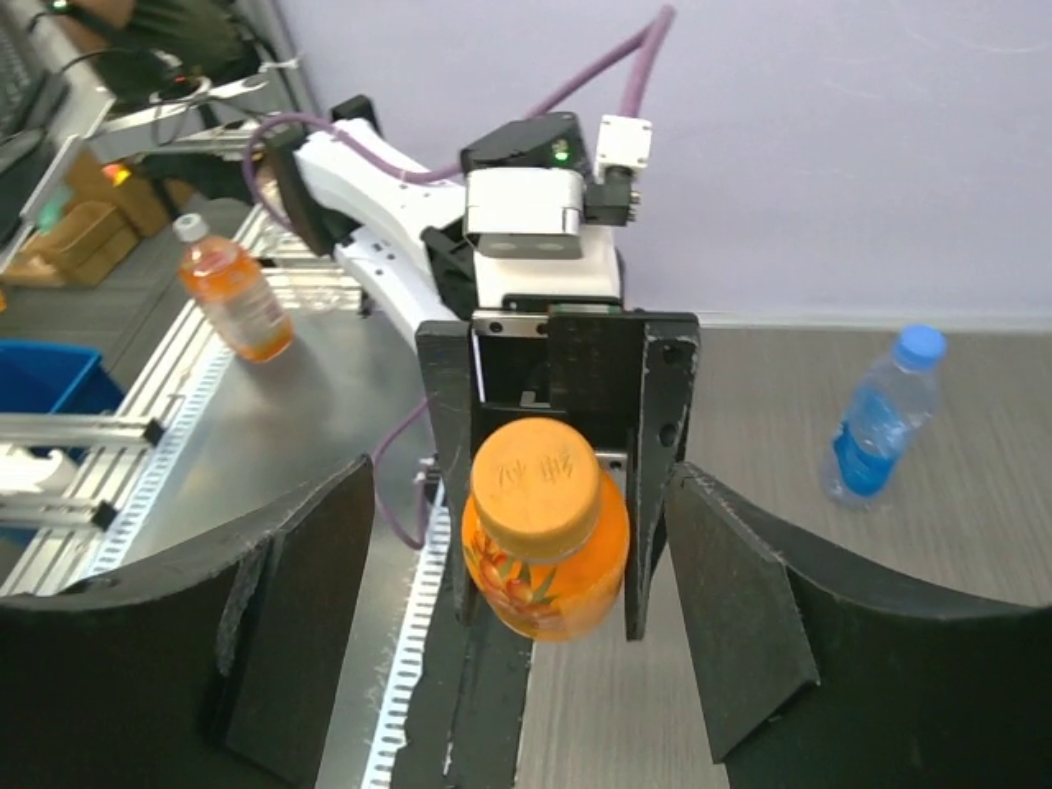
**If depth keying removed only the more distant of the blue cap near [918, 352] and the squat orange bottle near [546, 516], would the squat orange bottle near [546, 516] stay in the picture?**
Yes

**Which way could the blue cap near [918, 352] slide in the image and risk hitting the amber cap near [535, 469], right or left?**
Left

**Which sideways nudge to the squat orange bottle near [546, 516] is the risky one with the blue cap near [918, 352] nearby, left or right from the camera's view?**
Right

